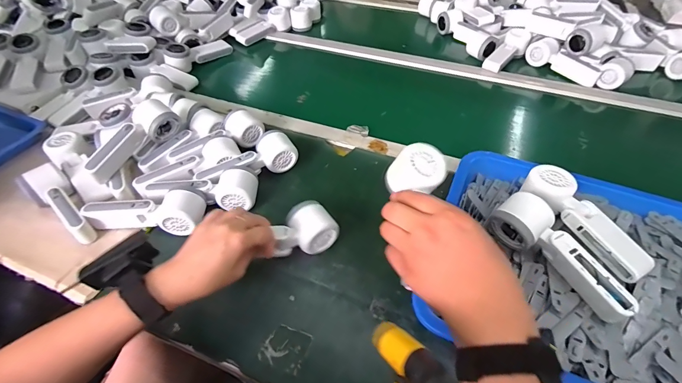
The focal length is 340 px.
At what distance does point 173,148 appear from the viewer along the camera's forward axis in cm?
58.4

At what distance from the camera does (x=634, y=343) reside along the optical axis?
369mm

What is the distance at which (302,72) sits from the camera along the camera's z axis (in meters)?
1.117

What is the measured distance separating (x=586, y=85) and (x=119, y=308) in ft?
3.175

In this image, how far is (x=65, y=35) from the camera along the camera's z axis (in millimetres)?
819

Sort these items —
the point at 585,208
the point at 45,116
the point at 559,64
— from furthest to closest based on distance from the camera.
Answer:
1. the point at 559,64
2. the point at 45,116
3. the point at 585,208

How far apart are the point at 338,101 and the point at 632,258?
3.120ft

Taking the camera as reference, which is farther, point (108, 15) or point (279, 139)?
point (108, 15)

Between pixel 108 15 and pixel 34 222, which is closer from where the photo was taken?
pixel 34 222

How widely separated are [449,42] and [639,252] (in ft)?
2.438

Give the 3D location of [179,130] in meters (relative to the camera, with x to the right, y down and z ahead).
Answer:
(-0.290, -0.110, 0.618)

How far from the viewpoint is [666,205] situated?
1.675ft

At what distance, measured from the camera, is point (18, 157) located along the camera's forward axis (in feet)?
2.019

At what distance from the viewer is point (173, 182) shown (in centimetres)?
53.4

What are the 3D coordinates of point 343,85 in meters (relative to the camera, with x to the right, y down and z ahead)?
(0.009, -0.363, 1.184)

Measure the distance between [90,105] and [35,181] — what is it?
8.80 inches

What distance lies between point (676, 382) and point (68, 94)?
3.447 feet

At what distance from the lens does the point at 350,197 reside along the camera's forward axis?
0.559 metres

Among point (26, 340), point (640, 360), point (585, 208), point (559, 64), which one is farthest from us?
point (559, 64)

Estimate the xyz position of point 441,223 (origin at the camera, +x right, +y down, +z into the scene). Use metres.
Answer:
(0.094, 0.030, 0.320)

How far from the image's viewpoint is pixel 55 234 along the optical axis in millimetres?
509

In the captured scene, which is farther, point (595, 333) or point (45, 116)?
point (45, 116)

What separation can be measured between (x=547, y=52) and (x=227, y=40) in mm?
819
